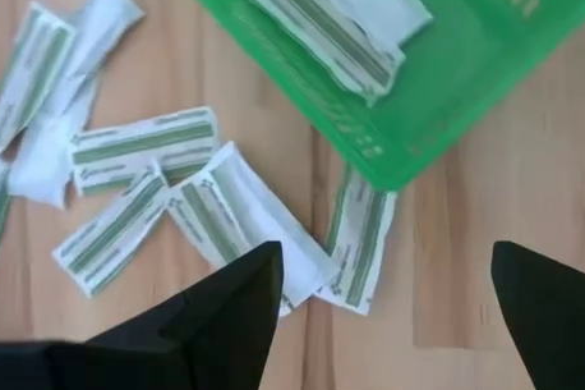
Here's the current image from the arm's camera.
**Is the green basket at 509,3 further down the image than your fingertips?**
no

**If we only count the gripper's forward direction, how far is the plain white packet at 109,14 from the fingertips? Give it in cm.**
approx. 14 cm

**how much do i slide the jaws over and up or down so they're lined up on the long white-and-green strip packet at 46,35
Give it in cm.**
left: 18 cm, then up: 6 cm

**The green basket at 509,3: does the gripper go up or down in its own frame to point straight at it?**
up

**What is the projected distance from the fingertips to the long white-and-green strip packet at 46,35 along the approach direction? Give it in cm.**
approx. 14 cm

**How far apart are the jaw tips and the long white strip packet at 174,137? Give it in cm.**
approx. 16 cm

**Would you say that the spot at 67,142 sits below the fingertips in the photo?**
no

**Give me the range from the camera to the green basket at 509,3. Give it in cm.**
approx. 19 cm

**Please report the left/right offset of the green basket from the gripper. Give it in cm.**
right: 6 cm

